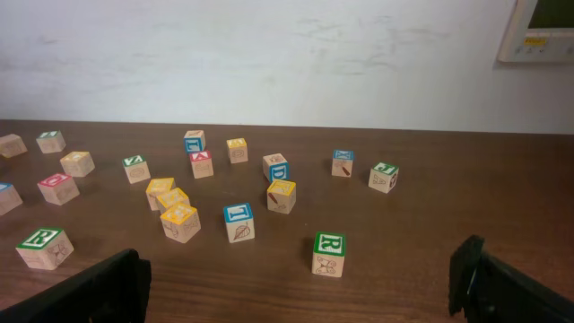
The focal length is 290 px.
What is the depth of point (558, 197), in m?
0.414
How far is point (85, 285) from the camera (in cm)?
6.7
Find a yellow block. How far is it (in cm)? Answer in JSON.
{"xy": [282, 187], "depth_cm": 38.1}
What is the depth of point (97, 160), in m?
0.514
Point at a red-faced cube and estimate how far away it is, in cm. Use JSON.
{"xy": [58, 188], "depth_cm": 39.7}
